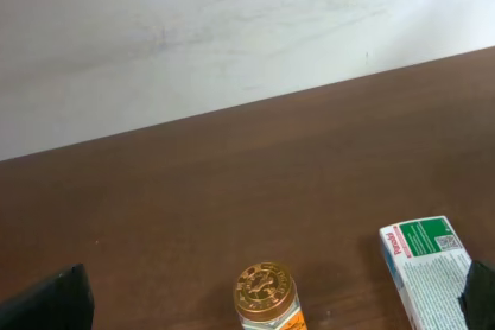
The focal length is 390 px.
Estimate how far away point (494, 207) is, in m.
0.327
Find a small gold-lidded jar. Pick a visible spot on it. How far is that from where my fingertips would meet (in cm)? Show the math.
Where the fingertips would meet: pixel (277, 282), depth ≈ 9.5 cm
Small gold-lidded jar: pixel (268, 306), depth ≈ 23.3 cm
Ahead = object depth - fingertip depth = 23.3 - 9.5 = 13.8 cm
Right of the fingertips ≈ -0.7 cm
Down from the fingertips ≈ 6.3 cm
Distance = √(ahead² + right² + down²) = √(13.8² + (-0.7)² + 6.3²) = 15.2 cm
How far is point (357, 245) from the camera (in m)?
0.325
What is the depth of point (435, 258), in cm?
26.0
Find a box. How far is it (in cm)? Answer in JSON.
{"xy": [424, 251], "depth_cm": 26.7}
